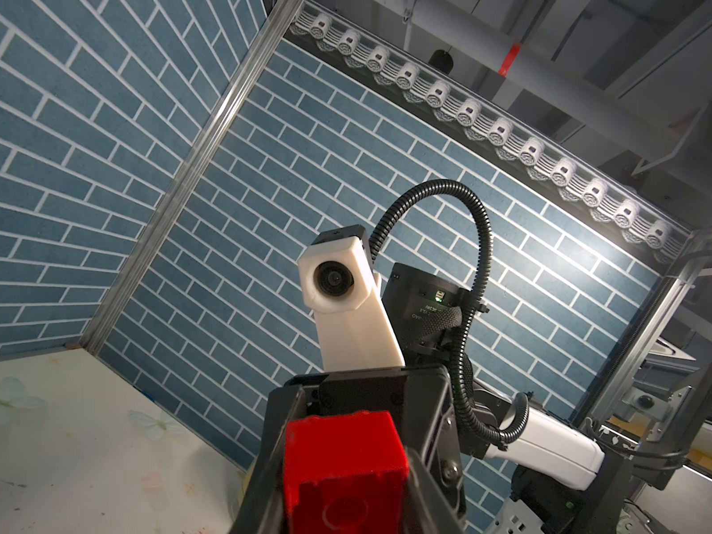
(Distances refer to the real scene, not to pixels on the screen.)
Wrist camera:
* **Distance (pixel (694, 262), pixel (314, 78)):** 34.1 in
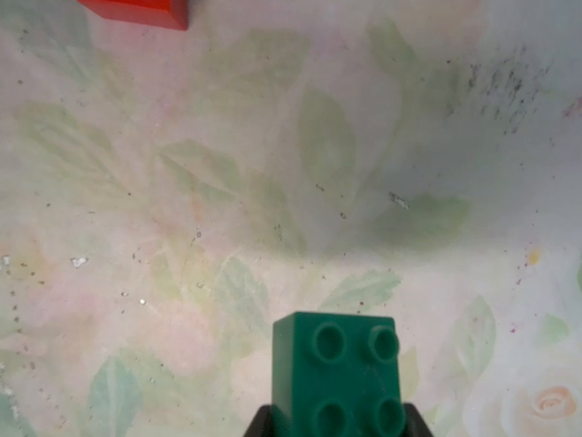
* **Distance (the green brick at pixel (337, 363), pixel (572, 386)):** 8.2 in
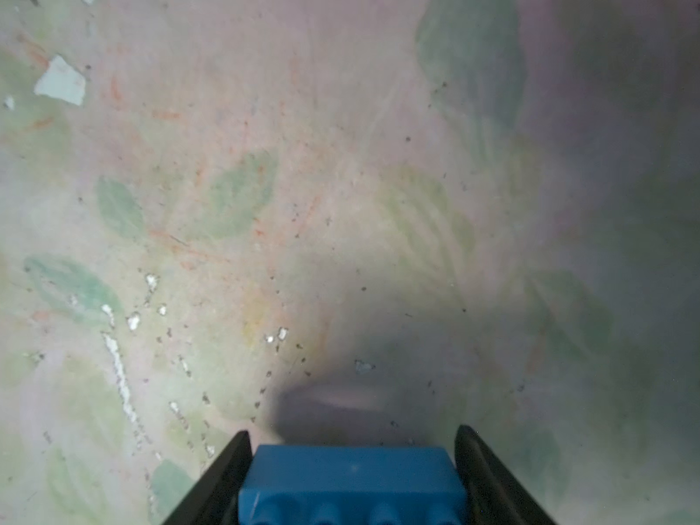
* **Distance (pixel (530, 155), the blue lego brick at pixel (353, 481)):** 4.0 in
